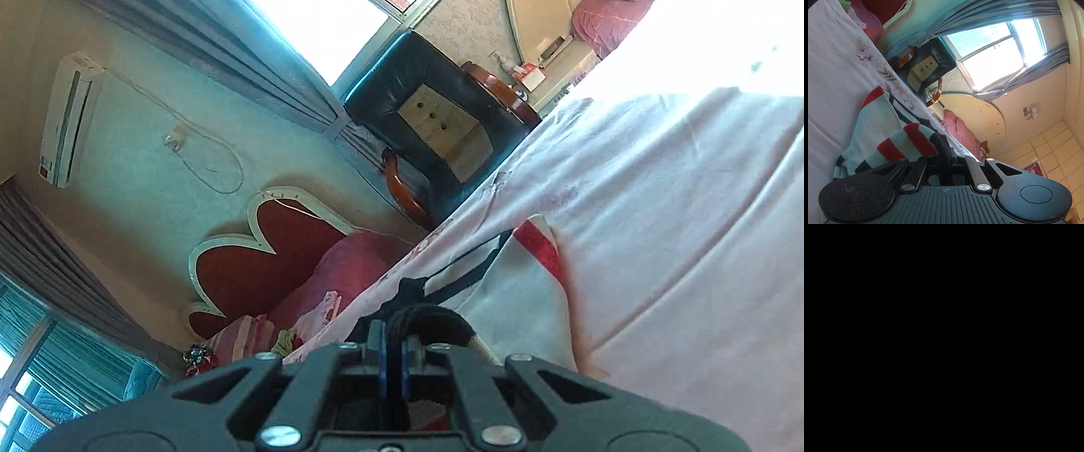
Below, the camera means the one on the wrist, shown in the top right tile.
In this image, the depth of pixel (915, 67) is roughly 1.3 m.
Between the black chair near (932, 65) and the garment near (880, 124), the one lying at greater depth is the black chair.
The distance between the lens and pixel (1003, 124) is 2.3 m.
From where the picture was taken, pixel (1051, 148) is about 2.3 m away.
The depth of pixel (1046, 98) exceeds that of pixel (867, 142) by 1.7 m.
